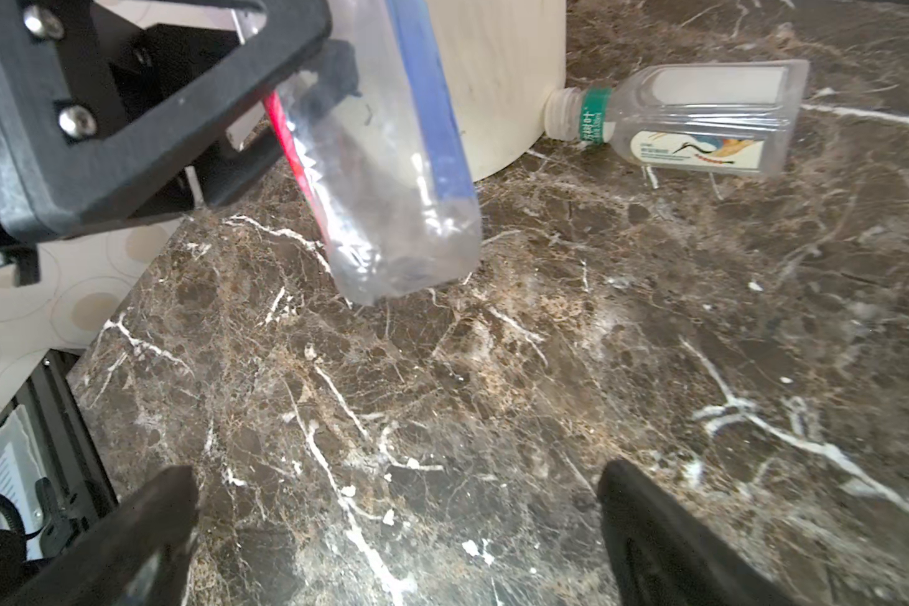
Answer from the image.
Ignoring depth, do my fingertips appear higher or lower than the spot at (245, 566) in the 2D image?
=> higher
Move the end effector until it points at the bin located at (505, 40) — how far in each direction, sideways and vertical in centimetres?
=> 7.7 to the right and 7.6 up
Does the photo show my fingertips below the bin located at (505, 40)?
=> yes
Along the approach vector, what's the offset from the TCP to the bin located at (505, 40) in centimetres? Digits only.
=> 24.8
